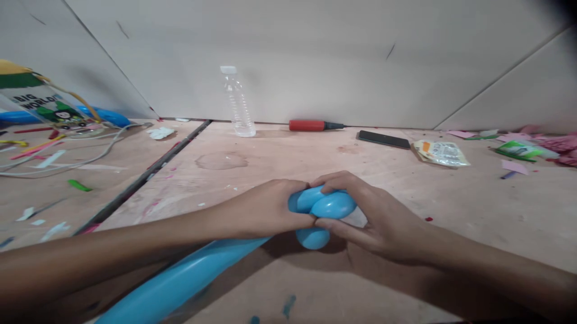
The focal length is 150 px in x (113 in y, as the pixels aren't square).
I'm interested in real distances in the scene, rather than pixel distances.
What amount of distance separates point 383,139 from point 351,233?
48.3cm

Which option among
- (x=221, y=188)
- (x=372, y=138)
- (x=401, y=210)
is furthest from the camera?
(x=372, y=138)

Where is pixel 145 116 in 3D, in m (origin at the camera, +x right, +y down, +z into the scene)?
(-0.523, -0.203, 0.509)

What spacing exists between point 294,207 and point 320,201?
0.109 ft

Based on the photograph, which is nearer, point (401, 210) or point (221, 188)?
point (401, 210)

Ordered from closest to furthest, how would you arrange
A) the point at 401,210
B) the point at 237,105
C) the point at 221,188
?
the point at 401,210, the point at 221,188, the point at 237,105

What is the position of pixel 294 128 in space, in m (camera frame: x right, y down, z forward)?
(-0.002, -0.146, 0.505)

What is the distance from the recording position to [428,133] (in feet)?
1.968

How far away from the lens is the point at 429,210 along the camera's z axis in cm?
28.5

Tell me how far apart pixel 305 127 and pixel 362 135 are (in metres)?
0.208

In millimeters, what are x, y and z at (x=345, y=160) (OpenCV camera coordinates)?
(134, 2, 392)

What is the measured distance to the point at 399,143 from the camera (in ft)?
1.640

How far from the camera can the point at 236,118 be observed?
16.58 inches

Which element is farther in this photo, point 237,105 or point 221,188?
point 237,105

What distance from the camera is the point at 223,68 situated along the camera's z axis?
313 mm

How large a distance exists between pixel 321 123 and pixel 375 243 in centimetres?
45.3

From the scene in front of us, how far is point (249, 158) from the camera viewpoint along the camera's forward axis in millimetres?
373

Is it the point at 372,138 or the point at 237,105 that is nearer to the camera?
the point at 237,105

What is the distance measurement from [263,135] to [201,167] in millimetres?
221

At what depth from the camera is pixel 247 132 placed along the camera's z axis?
45.3 centimetres

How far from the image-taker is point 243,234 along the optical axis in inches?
5.41

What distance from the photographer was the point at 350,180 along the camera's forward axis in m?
0.148

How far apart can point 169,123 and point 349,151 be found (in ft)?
2.010
